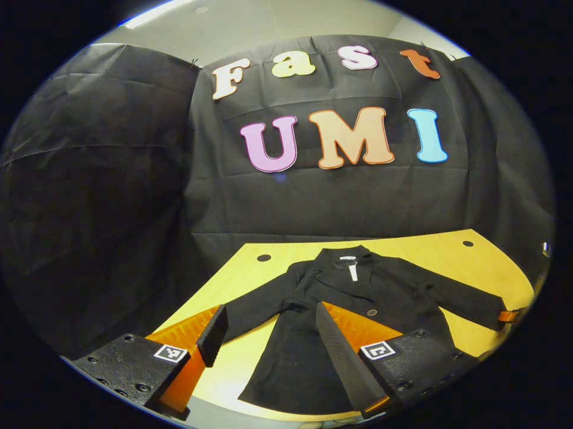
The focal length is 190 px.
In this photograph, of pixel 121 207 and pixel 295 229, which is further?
pixel 295 229

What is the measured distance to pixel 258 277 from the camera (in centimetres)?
51.5

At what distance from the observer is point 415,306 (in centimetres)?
27.9

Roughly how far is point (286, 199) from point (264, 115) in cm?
47.8

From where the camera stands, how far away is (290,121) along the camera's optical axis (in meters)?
0.756

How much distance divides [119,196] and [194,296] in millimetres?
516

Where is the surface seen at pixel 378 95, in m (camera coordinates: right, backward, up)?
(0.419, -0.598, 0.595)

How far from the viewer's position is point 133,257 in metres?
0.558

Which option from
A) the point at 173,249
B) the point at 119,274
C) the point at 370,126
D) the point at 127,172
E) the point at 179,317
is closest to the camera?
the point at 179,317

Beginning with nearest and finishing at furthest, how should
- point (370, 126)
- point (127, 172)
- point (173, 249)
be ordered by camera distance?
1. point (127, 172)
2. point (370, 126)
3. point (173, 249)

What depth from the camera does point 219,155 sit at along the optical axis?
0.904 meters

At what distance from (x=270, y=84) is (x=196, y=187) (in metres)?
0.738

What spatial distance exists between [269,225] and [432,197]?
80.1cm

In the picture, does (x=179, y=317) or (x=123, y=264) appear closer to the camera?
(x=179, y=317)

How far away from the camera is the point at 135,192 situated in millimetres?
588

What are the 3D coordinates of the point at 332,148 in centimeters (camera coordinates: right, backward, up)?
(19.6, -73.6, 31.6)

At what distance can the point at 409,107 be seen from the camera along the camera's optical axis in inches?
22.44

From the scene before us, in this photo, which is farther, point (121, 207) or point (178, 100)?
point (178, 100)

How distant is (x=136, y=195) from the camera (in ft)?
1.953

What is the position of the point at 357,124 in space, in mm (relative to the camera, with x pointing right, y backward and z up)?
(307, -669, 427)

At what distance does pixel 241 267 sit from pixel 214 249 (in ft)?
1.634

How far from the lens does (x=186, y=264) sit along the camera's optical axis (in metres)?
0.901

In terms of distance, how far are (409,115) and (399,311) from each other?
83.1cm
